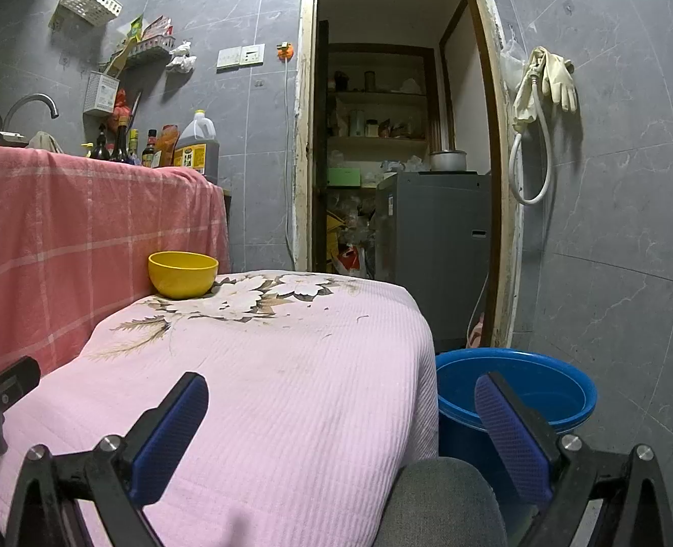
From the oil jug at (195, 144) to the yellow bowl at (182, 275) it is forty-nine centimetres.
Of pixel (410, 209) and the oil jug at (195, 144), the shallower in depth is the oil jug at (195, 144).
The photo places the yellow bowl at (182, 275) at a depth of forty-seven centimetres.
